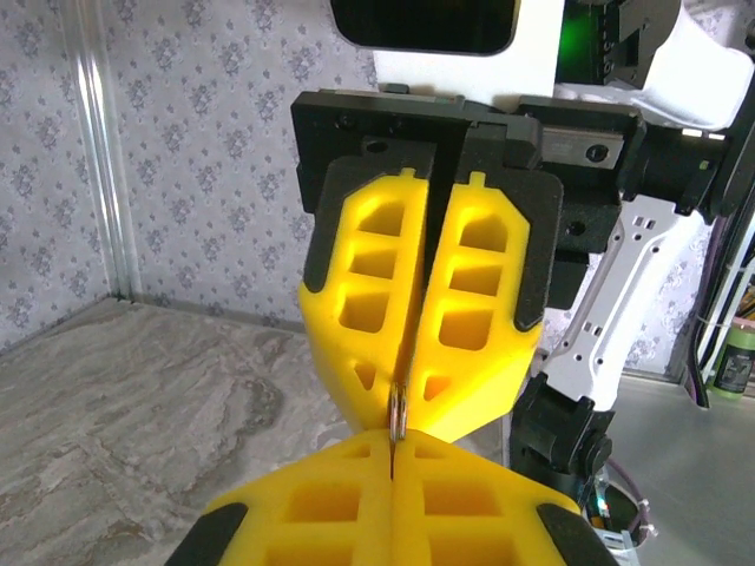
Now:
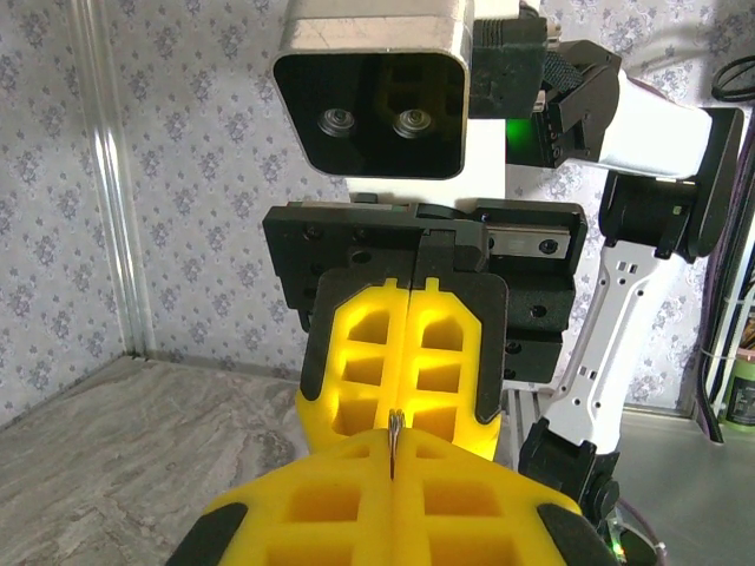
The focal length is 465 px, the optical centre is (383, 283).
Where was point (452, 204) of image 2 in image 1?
[489, 101]
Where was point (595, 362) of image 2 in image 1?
[601, 318]
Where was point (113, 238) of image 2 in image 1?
[97, 174]
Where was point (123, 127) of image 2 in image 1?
[107, 52]
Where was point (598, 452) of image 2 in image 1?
[596, 408]
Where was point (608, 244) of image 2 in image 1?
[626, 198]
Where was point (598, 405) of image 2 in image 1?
[600, 361]
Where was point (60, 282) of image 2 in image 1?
[40, 216]
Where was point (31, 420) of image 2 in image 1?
[11, 357]
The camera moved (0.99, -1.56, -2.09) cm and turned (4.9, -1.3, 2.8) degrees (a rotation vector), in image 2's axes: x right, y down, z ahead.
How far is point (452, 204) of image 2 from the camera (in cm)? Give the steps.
Match in image 1: (489, 101)
Lens distortion: small
Corrected for the turn = (489, 101) rotated by (-4.9, 1.3, -2.8) degrees = (489, 140)
Disparity in y = 140 - 204 = -64 px
Pixels from centre = 140 - 283 = -143 px
Depth = (focal length × move down - pixels from centre × move ahead) / disparity = (465 × (-1.56) - (-143) × (-2.09)) / (-64) = (-725.4 - 298.87) / (-64) = -1024.27 / (-64) = 16.0 cm
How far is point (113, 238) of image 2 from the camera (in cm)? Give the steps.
Match in image 1: (97, 174)
Lens distortion: small
Corrected for the turn = (97, 174) rotated by (-4.9, 1.3, -2.8) degrees = (112, 230)
Disparity in y = 230 - 238 = -8 px, too small to triangulate
Depth ≈ 84.9 cm
